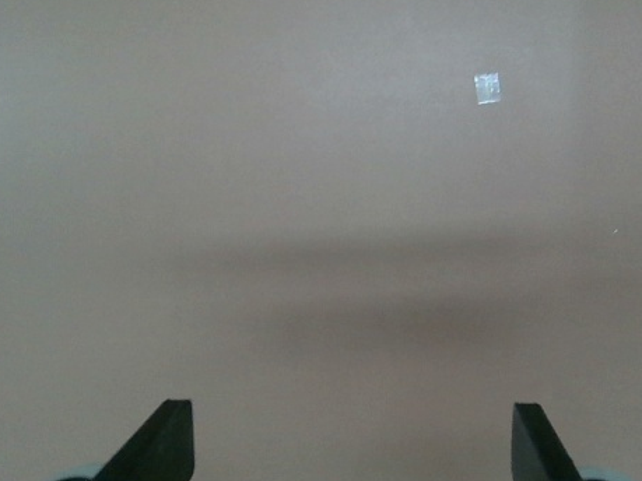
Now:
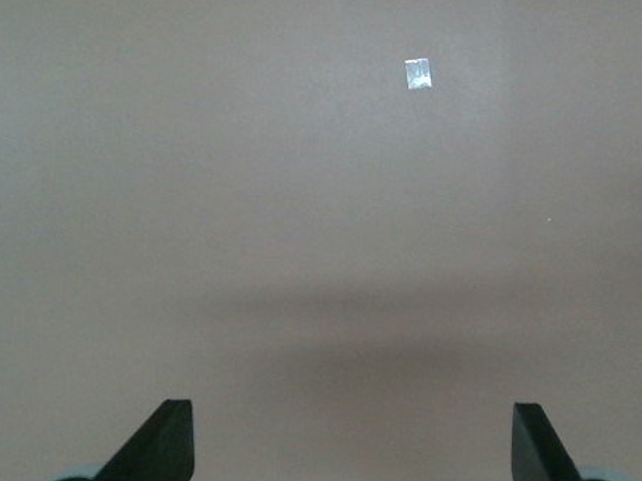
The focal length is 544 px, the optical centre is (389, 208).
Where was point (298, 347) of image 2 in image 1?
[364, 354]
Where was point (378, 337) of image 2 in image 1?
[442, 346]
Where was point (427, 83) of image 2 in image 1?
[497, 97]
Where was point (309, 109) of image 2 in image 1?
[379, 123]
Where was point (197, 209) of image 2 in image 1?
[267, 220]
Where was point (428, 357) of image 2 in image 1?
[490, 365]
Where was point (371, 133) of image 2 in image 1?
[439, 147]
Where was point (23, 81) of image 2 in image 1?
[96, 93]
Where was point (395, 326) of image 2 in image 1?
[458, 335]
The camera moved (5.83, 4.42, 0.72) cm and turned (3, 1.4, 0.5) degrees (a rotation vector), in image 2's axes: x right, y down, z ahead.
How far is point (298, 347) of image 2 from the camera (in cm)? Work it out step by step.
Match in image 1: (364, 354)
Lens distortion: small
Corrected for the turn = (364, 354) rotated by (-3, -1.4, -0.5) degrees = (352, 386)
Disparity in x = 352 - 298 = 54 px
Pixels from centre = 352 - 389 = -37 px
Depth = (focal length * move right - pixels from centre * move ahead) / disparity = (544 * 5.83 - (-37) * 0.72) / 54 = (3171.52 - (-26.64)) / 54 = 3198.16 / 54 = 59.2 cm
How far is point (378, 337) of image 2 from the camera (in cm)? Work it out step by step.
Match in image 1: (442, 346)
Lens distortion: small
Corrected for the turn = (442, 346) rotated by (-3, -1.4, -0.5) degrees = (431, 376)
Disparity in x = 431 - 378 = 53 px
Pixels from centre = 431 - 389 = 42 px
Depth = (focal length * move right - pixels from centre * move ahead) / disparity = (544 * 5.83 - 42 * 0.72) / 53 = (3171.52 - 30.24) / 53 = 3141.28 / 53 = 59.3 cm
